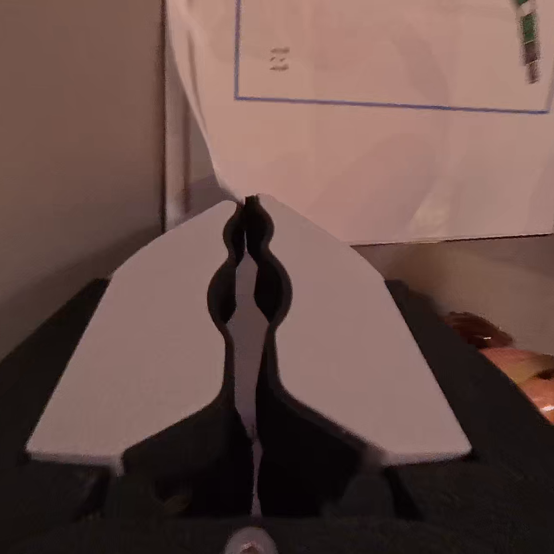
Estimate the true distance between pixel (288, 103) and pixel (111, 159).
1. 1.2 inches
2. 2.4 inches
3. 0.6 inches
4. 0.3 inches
2
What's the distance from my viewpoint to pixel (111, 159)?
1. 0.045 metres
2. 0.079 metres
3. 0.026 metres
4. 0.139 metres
4
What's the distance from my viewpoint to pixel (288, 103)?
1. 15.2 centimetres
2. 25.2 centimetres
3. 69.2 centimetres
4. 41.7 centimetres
1
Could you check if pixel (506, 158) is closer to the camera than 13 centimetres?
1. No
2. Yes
1
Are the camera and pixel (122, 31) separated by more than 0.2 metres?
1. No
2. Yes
1
